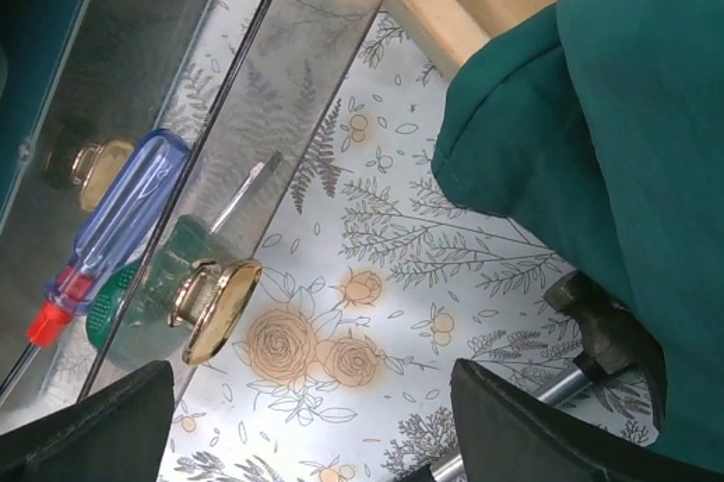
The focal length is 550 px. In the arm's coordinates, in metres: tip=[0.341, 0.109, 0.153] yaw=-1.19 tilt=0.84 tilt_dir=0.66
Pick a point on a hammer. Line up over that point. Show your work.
Hammer: pixel (618, 344)
Going straight down, the gripper lands at: (394, 319)
Offset right in the image ~ 0.101 m
Offset up in the image ~ -0.006 m
Image right, in the arm's axes = (cos(yaw), sin(yaw)) = (cos(-1.19), sin(-1.19)) = (0.372, -0.928)
Image up, in the arm's axes = (-sin(yaw), cos(yaw)) = (0.928, 0.372)
Move = offset right * image right + offset up * image up = 0.101 * (0.372, -0.928) + (-0.006) * (0.928, 0.372) = (0.032, -0.096) m
Goal = tip + move = (0.341, 0.109) + (0.032, -0.096) = (0.373, 0.013) m
Distance to move = sqrt(0.032**2 + (-0.096)**2) = 0.101 m
Lined up to begin with (within 0.02 m)? 0.101 >= 0.02, so no
